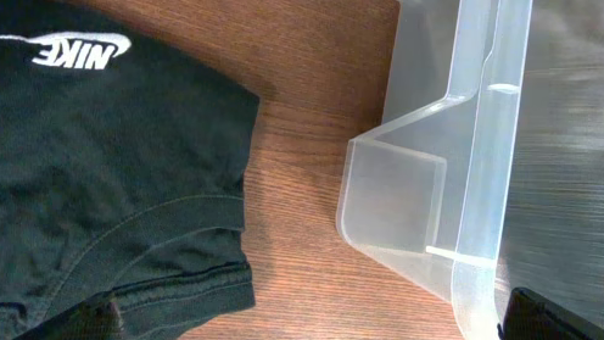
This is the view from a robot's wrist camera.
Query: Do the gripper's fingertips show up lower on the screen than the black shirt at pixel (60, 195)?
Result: yes
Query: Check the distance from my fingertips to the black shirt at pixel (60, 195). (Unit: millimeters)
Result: 130 millimeters
